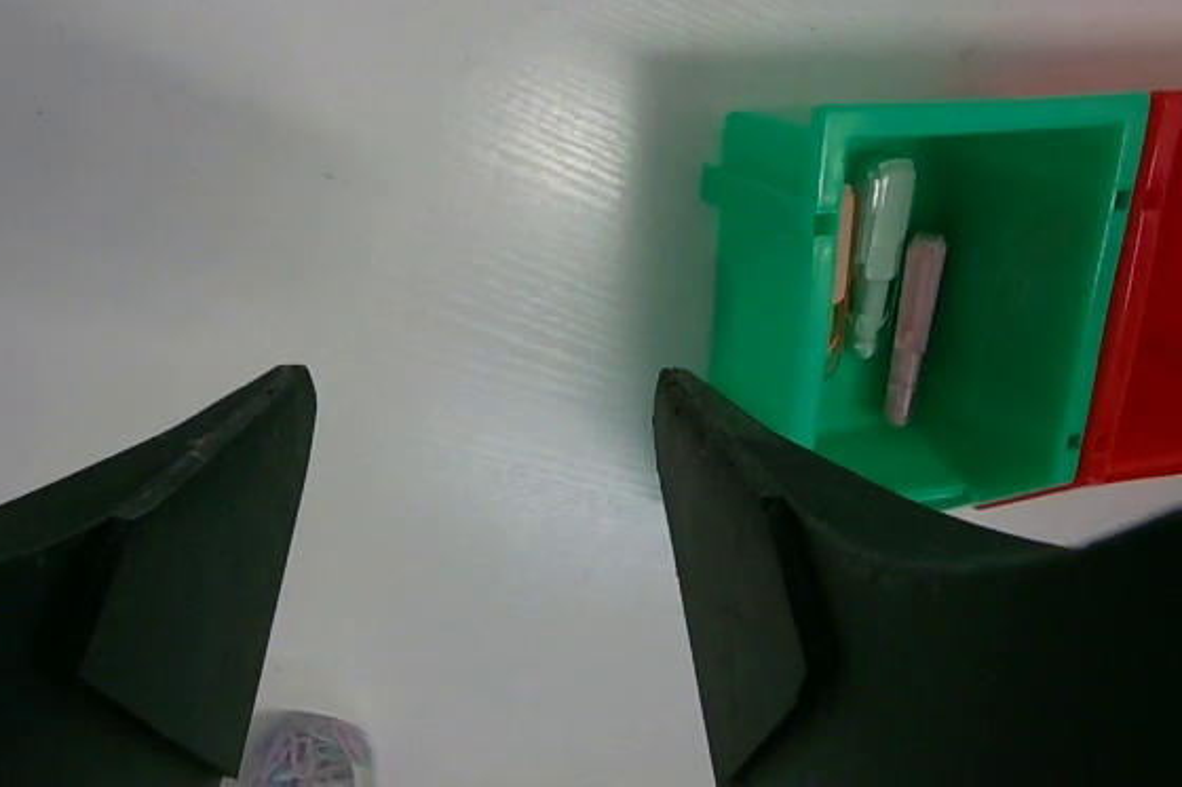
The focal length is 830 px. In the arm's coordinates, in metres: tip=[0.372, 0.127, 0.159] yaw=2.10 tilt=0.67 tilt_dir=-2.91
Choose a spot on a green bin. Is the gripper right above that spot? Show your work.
Green bin: at (1024, 180)
Spot straight below the gripper: (401, 234)
Error right in the picture ≈ 0.217 m
Error up in the picture ≈ 0.018 m
Picture right, in the arm's axes = (cos(yaw), sin(yaw)) = (cos(2.10), sin(2.10)) = (-0.505, 0.863)
Picture up, in the arm's axes = (-sin(yaw), cos(yaw)) = (-0.863, -0.505)
Move = error right * picture right + error up * picture up = 0.217 * (-0.505, 0.863) + 0.018 * (-0.863, -0.505) = (-0.125, 0.178) m
New position = tip + move = (0.372, 0.127) + (-0.125, 0.178) = (0.247, 0.305) m
Length of the move = sqrt((-0.125)^2 + 0.178^2) = 0.218 m
Lined up (within 0.02 m)? 0.218 >= 0.02, so no
